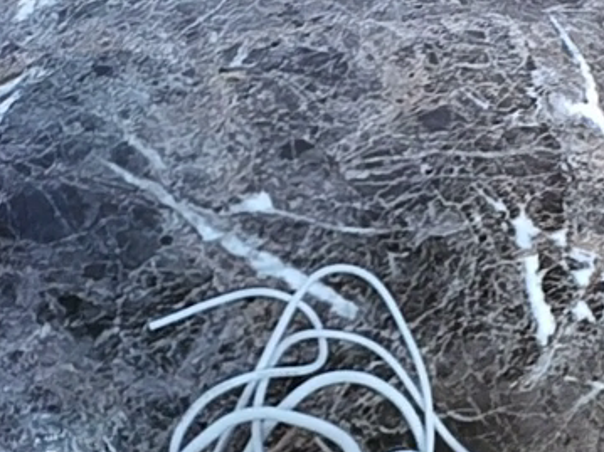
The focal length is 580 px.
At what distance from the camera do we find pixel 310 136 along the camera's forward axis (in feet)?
0.569

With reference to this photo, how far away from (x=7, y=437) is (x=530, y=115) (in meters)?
0.185

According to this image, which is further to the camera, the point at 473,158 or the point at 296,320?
the point at 473,158

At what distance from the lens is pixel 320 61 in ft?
0.614

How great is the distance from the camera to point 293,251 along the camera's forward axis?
0.157m

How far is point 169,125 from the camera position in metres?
0.173

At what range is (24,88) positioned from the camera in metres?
0.179

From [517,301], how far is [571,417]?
0.036 metres

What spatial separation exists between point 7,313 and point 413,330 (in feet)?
0.362

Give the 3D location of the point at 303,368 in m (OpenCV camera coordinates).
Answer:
(0.001, 0.036, 0.142)

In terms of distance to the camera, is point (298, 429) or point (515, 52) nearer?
point (298, 429)

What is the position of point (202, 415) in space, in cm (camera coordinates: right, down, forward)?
(-2.4, 4.7, 13.6)

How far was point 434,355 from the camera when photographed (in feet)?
0.480

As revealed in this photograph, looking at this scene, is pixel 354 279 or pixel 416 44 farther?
pixel 416 44

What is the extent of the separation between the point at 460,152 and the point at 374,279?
0.053 meters

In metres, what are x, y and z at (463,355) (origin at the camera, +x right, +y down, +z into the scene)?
(0.043, 0.034, 0.147)

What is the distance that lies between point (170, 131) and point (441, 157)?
3.28 inches

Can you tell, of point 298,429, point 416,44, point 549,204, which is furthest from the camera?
point 416,44

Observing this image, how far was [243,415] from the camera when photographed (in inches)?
4.97

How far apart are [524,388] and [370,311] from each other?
0.047 meters

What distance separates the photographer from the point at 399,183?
16.8 centimetres

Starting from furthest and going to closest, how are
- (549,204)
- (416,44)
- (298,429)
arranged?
(416,44)
(549,204)
(298,429)

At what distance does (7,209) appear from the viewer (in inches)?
6.23
